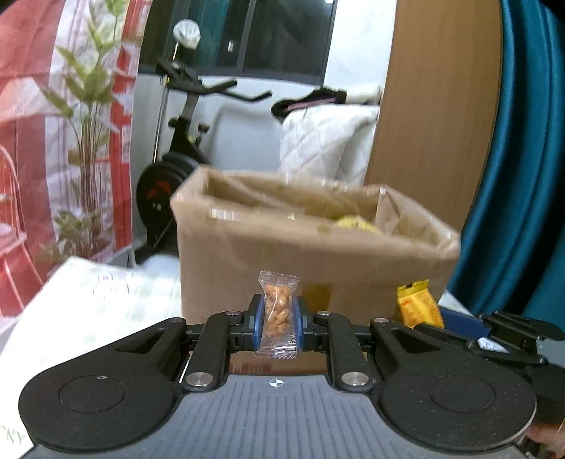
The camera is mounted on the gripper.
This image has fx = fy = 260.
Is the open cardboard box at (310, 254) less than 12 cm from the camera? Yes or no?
No.
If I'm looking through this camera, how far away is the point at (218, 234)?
20.9 cm.
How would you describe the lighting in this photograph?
Bright and clear.
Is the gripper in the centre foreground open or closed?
The gripper is closed on an item.
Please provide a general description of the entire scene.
An open cardboard box stands on a pale, patterned surface, with black gripper hardware and small packets in front of it. Behind it are an exercise bike, a white quilted item and a wooden panel. A red and white patterned curtain hangs on the left and a blue curtain on the right.
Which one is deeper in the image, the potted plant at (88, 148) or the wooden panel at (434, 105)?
The potted plant.
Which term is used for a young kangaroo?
A joey.
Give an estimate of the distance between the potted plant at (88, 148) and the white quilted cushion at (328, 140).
79.4 cm.
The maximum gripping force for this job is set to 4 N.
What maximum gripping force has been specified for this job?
The maximum gripping force is 4 N.
